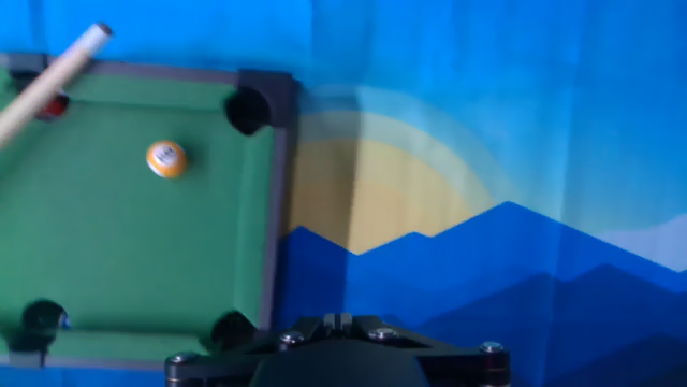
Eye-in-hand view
the surface at 480,144 / the surface at 135,66 distance ... 11.2 inches
distance from camera to the surface at 57,271 ... 14.6 inches
the surface at 135,66 z-depth ... 13.2 inches
distant one of the surface at 100,292, the surface at 480,144 ... the surface at 480,144
the surface at 39,26 camera distance ... 15.3 inches
